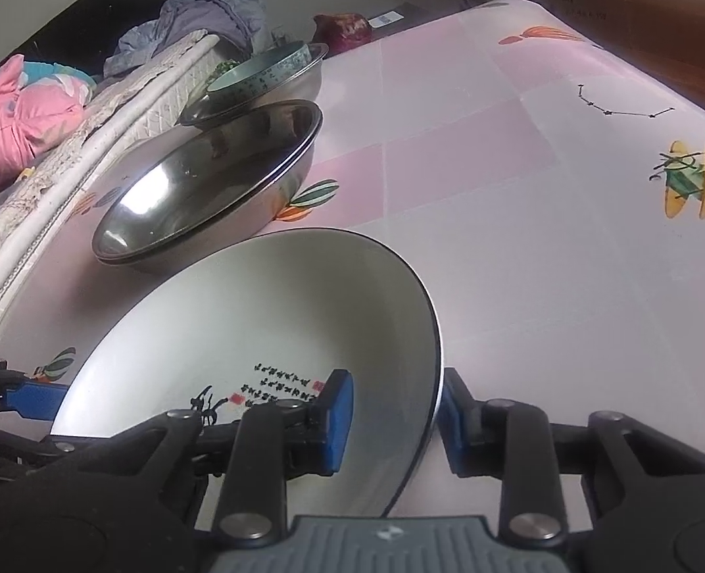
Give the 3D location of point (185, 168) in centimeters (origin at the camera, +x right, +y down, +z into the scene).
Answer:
(-15.2, -10.4, 41.8)

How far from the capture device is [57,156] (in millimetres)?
743

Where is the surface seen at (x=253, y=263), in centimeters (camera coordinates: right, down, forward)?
(-4.4, -1.0, 21.4)

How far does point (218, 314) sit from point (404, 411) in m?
0.107

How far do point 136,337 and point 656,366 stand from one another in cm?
21.4

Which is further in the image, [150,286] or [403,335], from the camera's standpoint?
[150,286]

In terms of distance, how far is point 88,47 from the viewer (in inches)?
69.28

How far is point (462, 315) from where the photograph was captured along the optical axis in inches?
7.91

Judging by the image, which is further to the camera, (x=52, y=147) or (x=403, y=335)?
(x=52, y=147)

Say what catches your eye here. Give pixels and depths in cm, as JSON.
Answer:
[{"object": "plate", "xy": [265, 326], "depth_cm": 20.6}, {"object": "pink table", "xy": [581, 234], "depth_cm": 20.4}]

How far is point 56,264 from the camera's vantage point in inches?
18.28

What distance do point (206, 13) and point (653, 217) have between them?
66.18 inches

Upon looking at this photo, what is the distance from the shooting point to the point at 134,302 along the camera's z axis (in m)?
0.325

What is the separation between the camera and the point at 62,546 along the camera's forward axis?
1.89 inches

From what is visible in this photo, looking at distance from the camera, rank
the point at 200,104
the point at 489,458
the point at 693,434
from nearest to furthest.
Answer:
the point at 489,458 → the point at 693,434 → the point at 200,104

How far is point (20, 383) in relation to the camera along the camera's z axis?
0.200 metres

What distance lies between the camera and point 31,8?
1.645 meters

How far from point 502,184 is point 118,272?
0.983 feet
